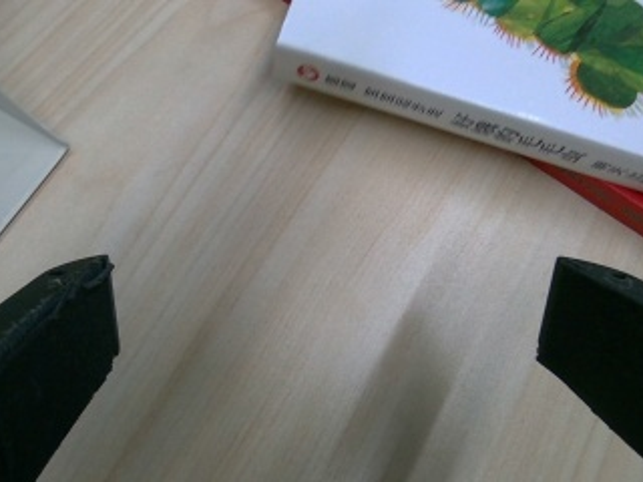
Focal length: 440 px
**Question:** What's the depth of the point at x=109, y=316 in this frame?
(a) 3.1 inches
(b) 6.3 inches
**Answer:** a

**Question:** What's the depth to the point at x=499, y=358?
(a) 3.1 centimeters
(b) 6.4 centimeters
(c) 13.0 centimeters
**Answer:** c

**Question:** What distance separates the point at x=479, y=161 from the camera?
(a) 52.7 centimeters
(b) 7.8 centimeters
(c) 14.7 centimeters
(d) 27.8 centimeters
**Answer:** c

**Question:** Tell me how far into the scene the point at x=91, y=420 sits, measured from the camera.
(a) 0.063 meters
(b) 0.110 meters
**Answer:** b

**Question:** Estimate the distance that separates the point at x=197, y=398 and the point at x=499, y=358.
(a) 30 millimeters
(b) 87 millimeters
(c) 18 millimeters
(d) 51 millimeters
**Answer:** b

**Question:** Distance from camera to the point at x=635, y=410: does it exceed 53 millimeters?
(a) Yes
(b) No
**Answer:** a

